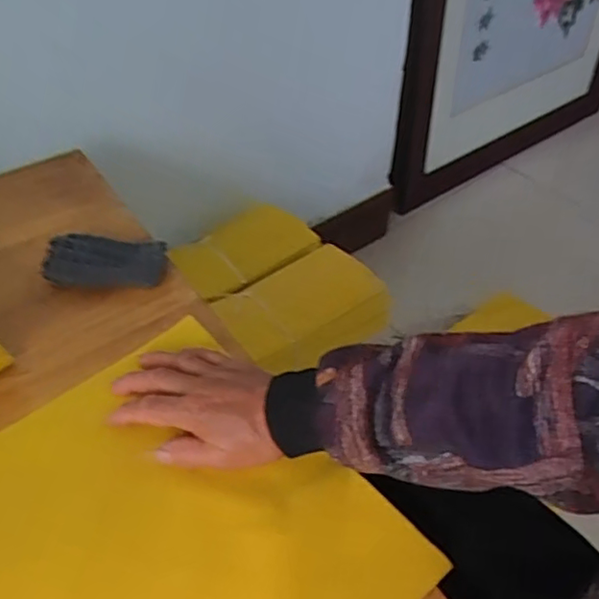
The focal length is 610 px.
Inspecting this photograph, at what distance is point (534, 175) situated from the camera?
1.595 meters

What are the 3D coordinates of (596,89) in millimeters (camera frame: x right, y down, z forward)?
(764, -529, 1650)

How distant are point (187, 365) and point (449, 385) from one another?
0.704 ft

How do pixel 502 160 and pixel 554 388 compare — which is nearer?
pixel 554 388

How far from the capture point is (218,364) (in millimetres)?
478

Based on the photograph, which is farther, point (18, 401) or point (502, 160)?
point (502, 160)

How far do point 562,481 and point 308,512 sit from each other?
166mm

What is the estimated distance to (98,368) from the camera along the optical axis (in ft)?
1.706

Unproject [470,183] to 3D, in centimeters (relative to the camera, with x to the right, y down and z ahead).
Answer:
(40.6, -26.6, 149.0)

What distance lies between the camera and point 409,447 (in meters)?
0.378

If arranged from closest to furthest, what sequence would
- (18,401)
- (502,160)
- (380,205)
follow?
(18,401)
(380,205)
(502,160)

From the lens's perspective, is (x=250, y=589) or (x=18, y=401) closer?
(x=250, y=589)

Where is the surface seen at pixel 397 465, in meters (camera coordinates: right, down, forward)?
(0.064, 0.108, 0.387)

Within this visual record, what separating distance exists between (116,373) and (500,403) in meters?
0.308

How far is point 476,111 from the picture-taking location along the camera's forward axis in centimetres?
139.6

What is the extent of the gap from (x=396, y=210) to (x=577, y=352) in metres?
1.100

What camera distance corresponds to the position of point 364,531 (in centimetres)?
39.6

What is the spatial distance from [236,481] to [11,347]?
234 mm

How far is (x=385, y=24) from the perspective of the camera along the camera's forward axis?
997 millimetres

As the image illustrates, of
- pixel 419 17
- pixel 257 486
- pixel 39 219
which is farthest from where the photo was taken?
pixel 419 17

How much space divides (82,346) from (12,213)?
8.31 inches

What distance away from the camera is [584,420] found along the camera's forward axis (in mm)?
298

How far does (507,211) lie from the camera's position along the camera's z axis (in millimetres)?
1562
